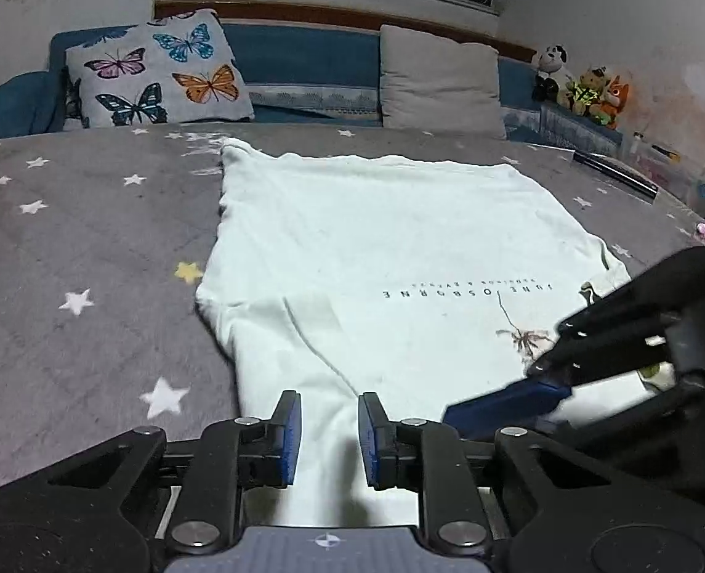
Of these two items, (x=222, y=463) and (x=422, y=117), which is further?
(x=422, y=117)

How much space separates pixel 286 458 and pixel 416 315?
0.199 m

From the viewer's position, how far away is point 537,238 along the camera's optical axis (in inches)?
16.67

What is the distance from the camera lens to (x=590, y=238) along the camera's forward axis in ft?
1.372

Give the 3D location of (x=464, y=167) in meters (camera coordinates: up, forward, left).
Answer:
(0.144, 0.536, -0.136)

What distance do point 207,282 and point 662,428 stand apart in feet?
0.820

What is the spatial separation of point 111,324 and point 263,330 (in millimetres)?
96

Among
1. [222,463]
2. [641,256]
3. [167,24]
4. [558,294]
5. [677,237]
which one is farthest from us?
[167,24]

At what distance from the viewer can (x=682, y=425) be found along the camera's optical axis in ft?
0.356

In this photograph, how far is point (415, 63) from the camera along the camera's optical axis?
177.8cm

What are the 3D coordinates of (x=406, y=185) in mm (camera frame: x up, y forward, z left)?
(107, 479, -57)

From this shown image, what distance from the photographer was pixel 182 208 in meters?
0.371

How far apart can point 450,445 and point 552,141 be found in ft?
7.584

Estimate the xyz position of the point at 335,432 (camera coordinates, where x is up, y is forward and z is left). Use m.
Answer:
(-0.065, 0.197, 0.007)

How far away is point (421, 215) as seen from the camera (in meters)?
0.421

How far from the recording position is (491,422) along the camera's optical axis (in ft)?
0.634

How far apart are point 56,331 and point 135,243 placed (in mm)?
105

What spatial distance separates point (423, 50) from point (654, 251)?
161.7cm

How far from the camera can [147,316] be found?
25.9 cm

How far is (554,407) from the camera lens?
175 millimetres

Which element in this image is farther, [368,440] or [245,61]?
[245,61]

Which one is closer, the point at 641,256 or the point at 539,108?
the point at 641,256

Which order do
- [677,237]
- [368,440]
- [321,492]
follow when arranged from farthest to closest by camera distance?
[677,237] → [321,492] → [368,440]
